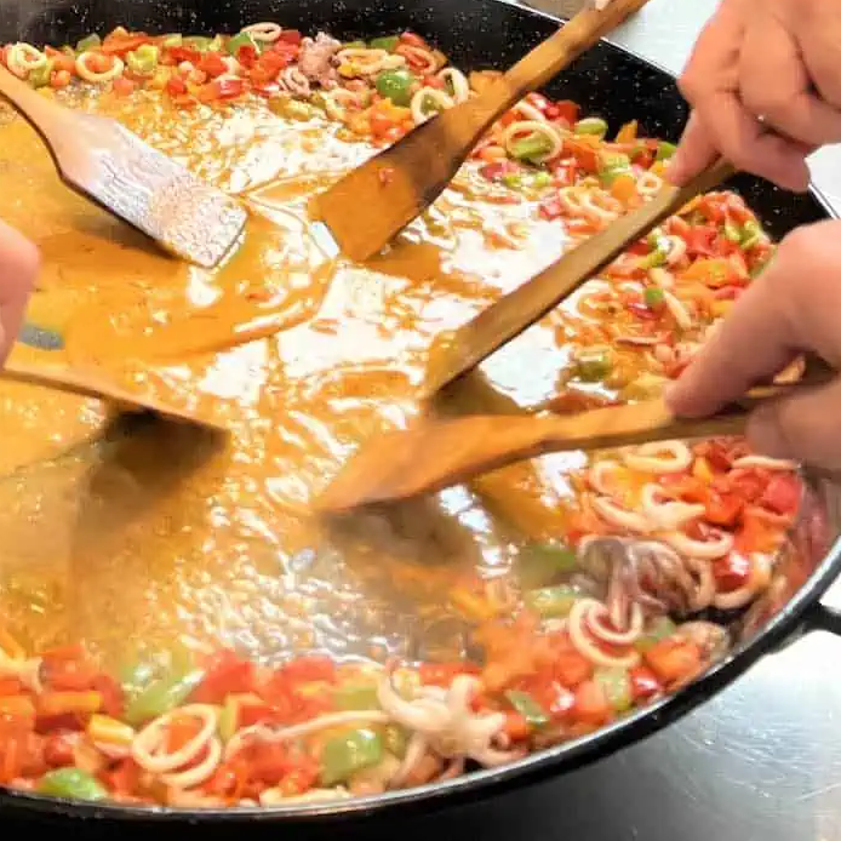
depth of the wooden spatula at pixel (x=526, y=441) - 81cm
the surface at (x=617, y=526) distance from viewpoint - 89cm
the surface at (x=17, y=510)/the surface at (x=767, y=336) farther from lens - The surface at (x=17, y=510)
the surface at (x=685, y=487) camera range - 91cm
